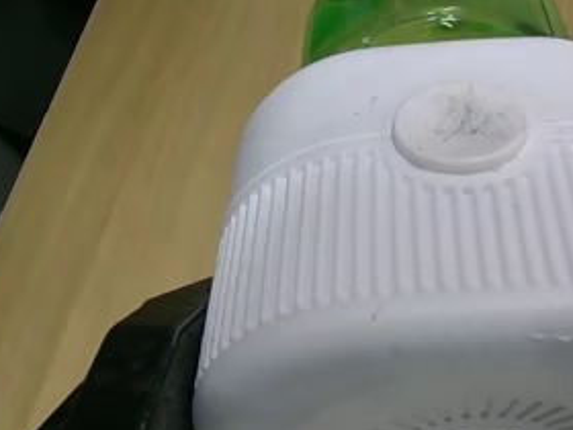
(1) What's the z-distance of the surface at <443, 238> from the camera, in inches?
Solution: It's about 2.6 in away.
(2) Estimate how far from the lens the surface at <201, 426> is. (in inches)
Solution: About 3.0 in.
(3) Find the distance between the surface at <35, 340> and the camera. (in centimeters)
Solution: The camera is 28.3 cm from the surface at <35, 340>.
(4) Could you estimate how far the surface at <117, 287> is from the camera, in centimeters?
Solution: 28.9 cm, roughly.
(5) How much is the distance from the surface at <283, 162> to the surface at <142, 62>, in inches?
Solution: That's roughly 8.7 in.
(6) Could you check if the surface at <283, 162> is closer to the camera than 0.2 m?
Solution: yep
